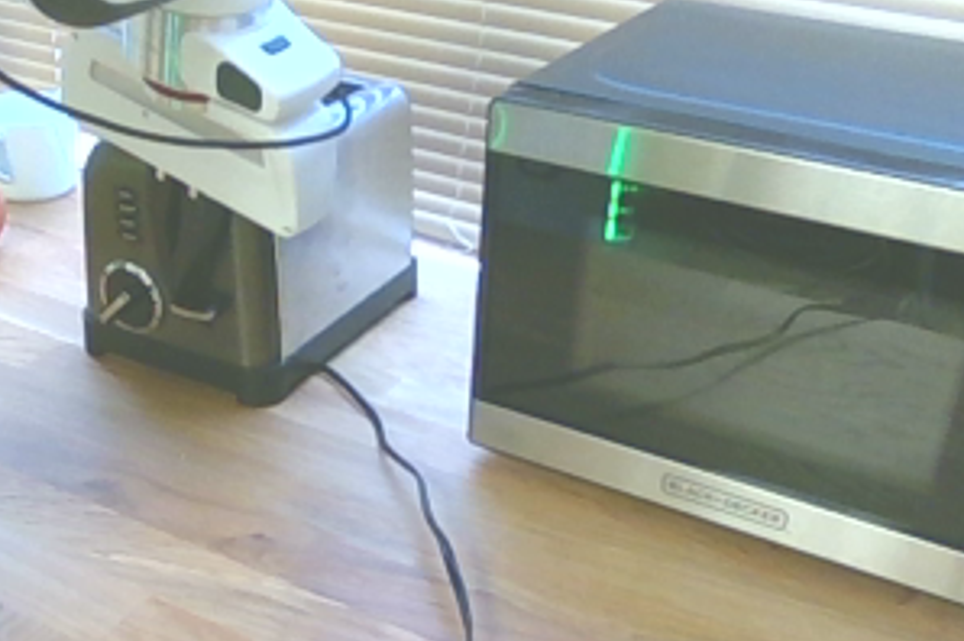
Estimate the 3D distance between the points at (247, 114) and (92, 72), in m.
0.135
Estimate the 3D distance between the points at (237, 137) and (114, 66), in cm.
9.9
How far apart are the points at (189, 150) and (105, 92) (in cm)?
7.1
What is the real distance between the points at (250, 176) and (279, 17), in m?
0.092
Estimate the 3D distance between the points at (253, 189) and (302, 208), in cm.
3.8
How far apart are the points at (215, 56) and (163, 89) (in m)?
0.057
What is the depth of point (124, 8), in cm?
63.2
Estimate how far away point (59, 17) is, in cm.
63.1
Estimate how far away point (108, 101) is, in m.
0.802
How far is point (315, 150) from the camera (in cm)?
72.4
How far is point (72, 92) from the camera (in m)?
0.818
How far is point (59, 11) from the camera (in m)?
0.626
